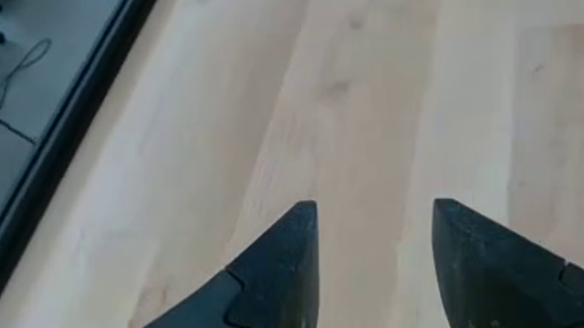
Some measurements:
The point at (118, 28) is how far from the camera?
Roughly 426 mm.
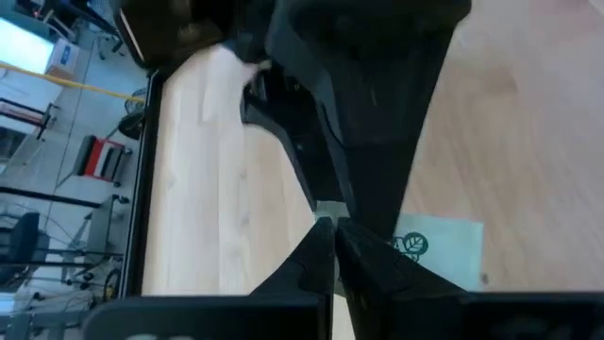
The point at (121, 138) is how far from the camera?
Roughly 3175 mm.
